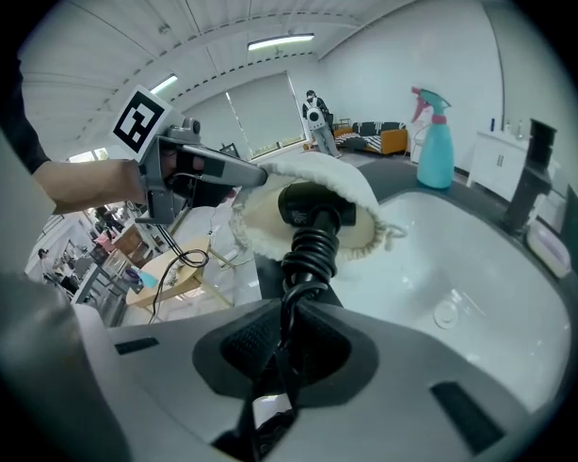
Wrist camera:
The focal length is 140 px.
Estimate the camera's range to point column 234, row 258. Roughly 1.47 metres from the viewpoint.
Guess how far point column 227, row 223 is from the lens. It's 2.13 metres away.
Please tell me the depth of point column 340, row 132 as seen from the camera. It's roughly 3.05 metres from the lens.
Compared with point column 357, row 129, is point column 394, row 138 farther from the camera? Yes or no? No
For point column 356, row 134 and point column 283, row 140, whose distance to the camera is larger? I'd go with point column 283, row 140.
